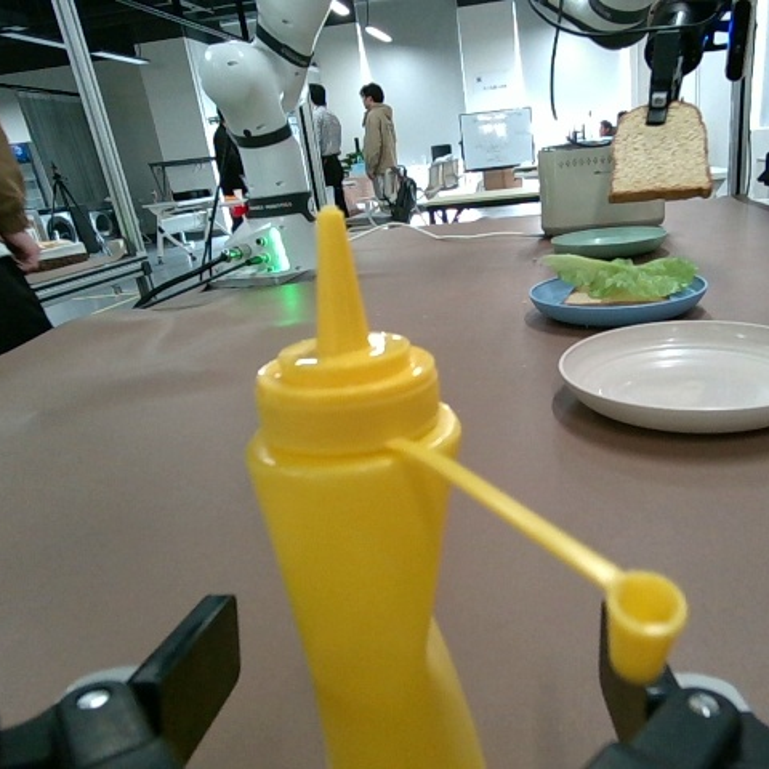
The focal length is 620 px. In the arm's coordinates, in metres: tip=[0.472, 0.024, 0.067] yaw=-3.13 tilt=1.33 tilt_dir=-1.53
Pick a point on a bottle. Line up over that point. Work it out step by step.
Bottle: at (356, 513)
Going straight down, the gripper lands at: (430, 641)
Error right in the picture ≈ -0.006 m
Error up in the picture ≈ -0.022 m, ignoring height (the point only appears above the landing spot because of the viewpoint)
Picture right, in the arm's axes = (cos(yaw), sin(yaw)) = (cos(-3.13), sin(-3.13)) = (-1.000, -0.012)
Picture up, in the arm's axes = (-sin(yaw), cos(yaw)) = (0.012, -1.000)
Move = error right * picture right + error up * picture up = -0.006 * (-1.000, -0.012) + (-0.022) * (0.012, -1.000) = (0.006, 0.022) m
Target = tip + move = (0.472, 0.024) + (0.006, 0.022) = (0.478, 0.046) m
Distance to move = sqrt(0.006^2 + 0.022^2) = 0.023 m
Lined up already (within 0.02 m)? 0.023 >= 0.02, so no
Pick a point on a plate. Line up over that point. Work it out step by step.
Plate: at (676, 375)
Going straight down, the gripper lands at: (430, 641)
Error right in the picture ≈ 0.174 m
Error up in the picture ≈ 0.323 m
Picture right, in the arm's axes = (cos(yaw), sin(yaw)) = (cos(-3.13), sin(-3.13)) = (-1.000, -0.012)
Picture up, in the arm's axes = (-sin(yaw), cos(yaw)) = (0.012, -1.000)
Move = error right * picture right + error up * picture up = 0.174 * (-1.000, -0.012) + 0.323 * (0.012, -1.000) = (-0.170, -0.325) m
Target = tip + move = (0.472, 0.024) + (-0.170, -0.325) = (0.302, -0.301) m
Distance to move = sqrt((-0.170)^2 + (-0.325)^2) = 0.367 m
Lined up already (within 0.02 m)? 0.367 >= 0.02, so no
